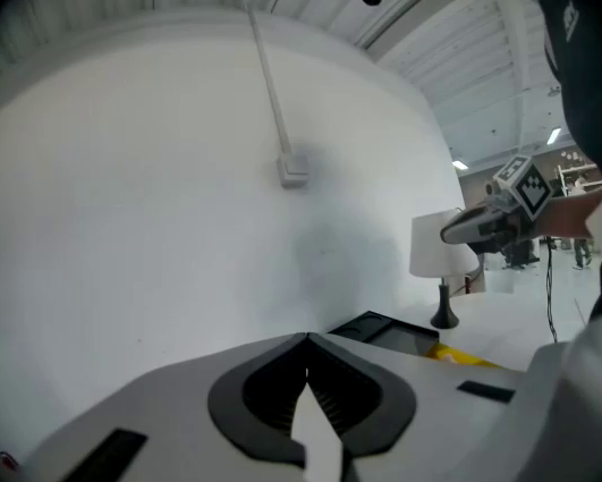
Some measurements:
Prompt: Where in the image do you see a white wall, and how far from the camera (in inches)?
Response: 170,188, 14.7 inches

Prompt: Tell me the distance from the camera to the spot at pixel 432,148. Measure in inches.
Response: About 45.1 inches.

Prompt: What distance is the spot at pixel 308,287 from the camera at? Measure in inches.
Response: About 19.9 inches.

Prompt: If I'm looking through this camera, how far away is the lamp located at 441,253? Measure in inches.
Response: About 14.6 inches.

